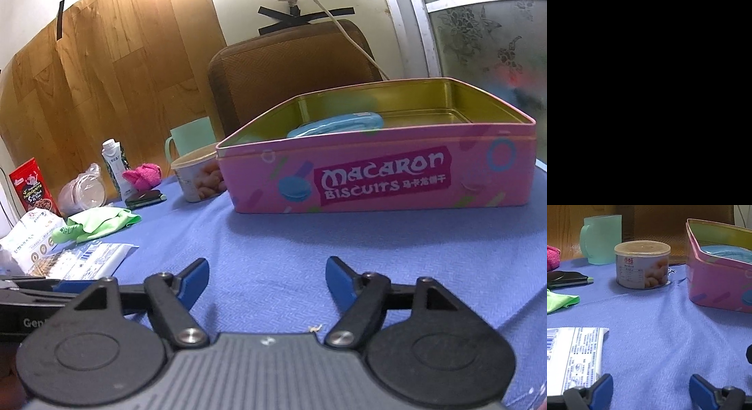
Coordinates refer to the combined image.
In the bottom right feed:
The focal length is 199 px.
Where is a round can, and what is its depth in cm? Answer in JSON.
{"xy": [642, 264], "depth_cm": 26.5}
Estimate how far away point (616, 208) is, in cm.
43.4
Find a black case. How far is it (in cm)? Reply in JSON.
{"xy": [561, 279], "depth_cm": 28.8}
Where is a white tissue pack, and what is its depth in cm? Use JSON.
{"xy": [568, 359], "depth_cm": 16.2}
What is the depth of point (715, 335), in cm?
21.1
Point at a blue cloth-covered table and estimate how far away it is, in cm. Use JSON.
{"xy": [662, 335], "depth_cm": 20.9}
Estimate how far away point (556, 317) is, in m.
0.230
